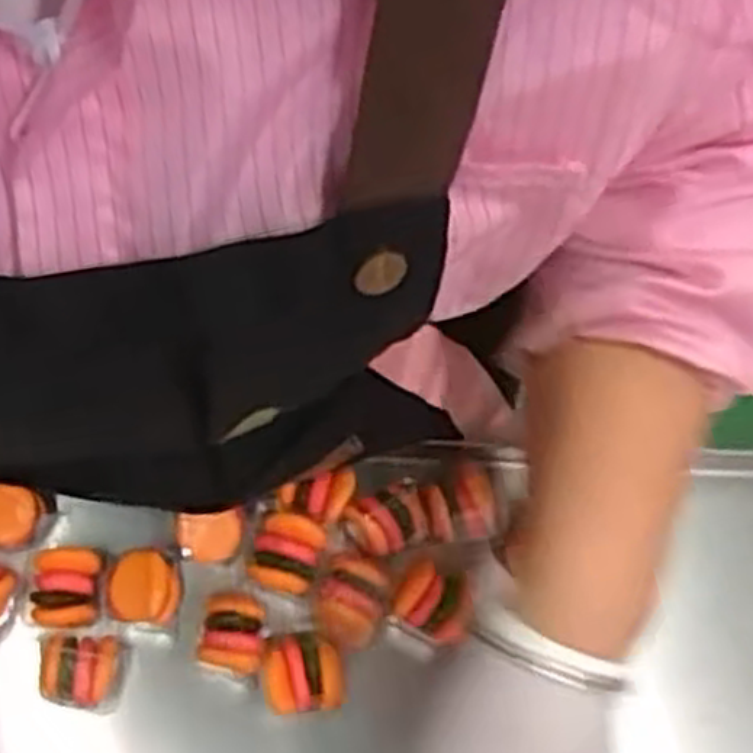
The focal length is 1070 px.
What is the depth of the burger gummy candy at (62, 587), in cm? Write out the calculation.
Edge pixels: (67, 545), (67, 629)
Physical size ≈ 3.9 cm
Apparent size = 629 - 545 = 84 px
Distance = focal length × physical size / apparent size = 1070 × 3.9 / 84 = 49.7 cm
